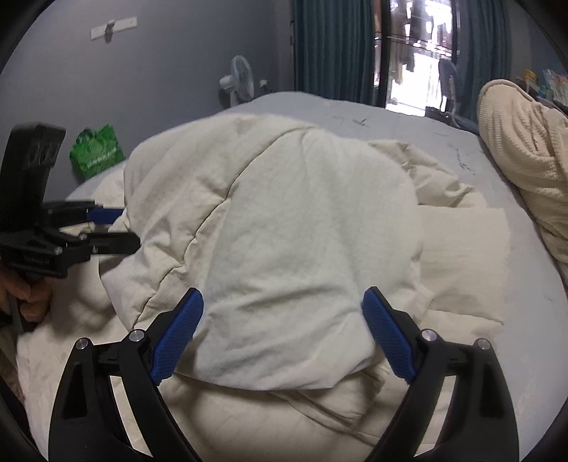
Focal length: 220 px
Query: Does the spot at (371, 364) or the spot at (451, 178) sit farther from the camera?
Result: spot at (451, 178)
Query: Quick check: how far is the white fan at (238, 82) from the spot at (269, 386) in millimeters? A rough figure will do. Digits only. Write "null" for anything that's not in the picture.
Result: 1887
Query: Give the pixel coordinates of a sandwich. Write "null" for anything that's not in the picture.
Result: null
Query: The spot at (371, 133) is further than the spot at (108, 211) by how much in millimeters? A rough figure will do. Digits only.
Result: 362
